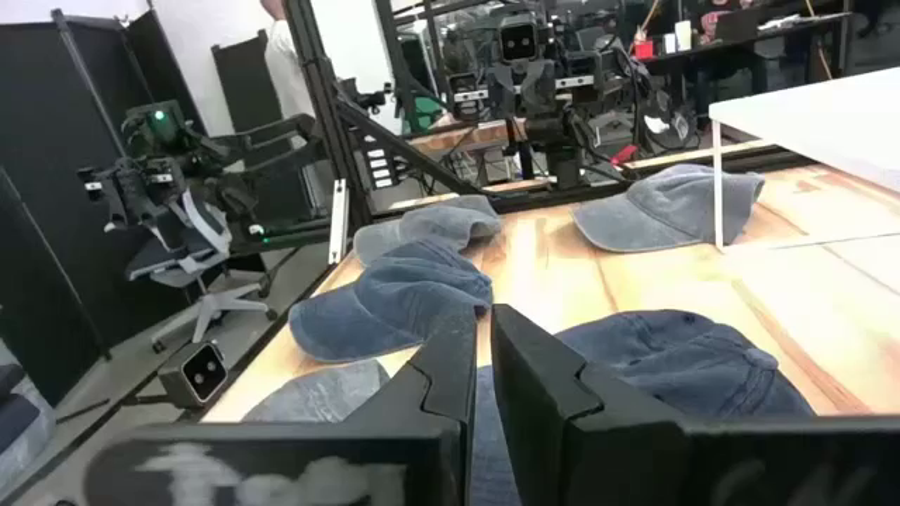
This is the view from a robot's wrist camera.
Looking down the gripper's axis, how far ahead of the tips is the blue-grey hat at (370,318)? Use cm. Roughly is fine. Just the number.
31
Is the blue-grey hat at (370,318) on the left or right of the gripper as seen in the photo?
left
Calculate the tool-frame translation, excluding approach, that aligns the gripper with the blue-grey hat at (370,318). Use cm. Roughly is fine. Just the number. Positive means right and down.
(-9, 17)
